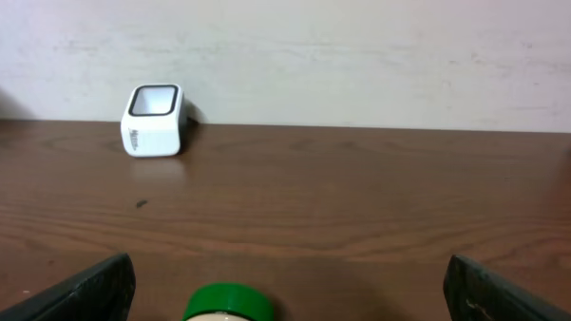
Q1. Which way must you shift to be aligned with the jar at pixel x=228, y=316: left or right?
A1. Left for the jar at pixel x=228, y=316.

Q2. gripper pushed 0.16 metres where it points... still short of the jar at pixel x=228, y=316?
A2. Nope.

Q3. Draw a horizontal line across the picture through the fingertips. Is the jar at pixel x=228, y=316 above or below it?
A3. The jar at pixel x=228, y=316 appears below the fingertips in the picture.

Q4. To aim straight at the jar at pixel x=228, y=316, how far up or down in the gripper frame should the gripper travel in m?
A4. 0.093 metres down in the wrist view.

